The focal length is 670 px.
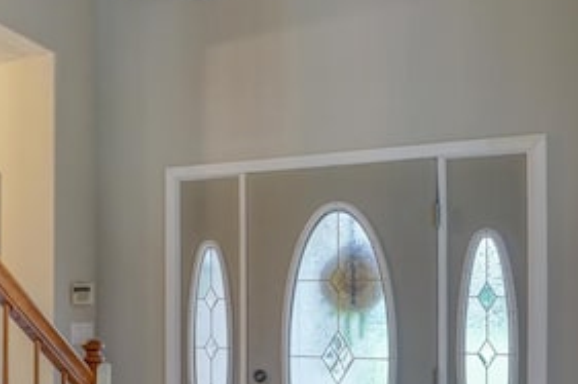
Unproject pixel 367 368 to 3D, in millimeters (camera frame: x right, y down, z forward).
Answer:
(351, 824, 3132)

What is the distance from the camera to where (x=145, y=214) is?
137 inches

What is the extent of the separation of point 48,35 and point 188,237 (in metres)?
1.22

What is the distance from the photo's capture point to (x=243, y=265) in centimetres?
332

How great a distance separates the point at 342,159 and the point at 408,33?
62 centimetres

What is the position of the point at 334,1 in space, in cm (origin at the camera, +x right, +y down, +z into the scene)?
(19, -89, 338)

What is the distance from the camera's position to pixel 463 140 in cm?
314

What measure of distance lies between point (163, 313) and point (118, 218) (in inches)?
22.7

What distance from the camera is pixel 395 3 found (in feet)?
10.9

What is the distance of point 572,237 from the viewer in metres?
2.99

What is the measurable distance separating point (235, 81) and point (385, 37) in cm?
73

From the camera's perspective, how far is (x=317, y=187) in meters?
3.28

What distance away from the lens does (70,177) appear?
3374 mm

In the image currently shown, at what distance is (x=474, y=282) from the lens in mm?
3081

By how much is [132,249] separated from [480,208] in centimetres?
170

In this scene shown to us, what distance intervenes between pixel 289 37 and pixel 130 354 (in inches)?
70.5

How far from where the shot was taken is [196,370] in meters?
3.33

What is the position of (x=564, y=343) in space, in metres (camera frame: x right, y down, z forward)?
(1.12, 0.64, 2.95)
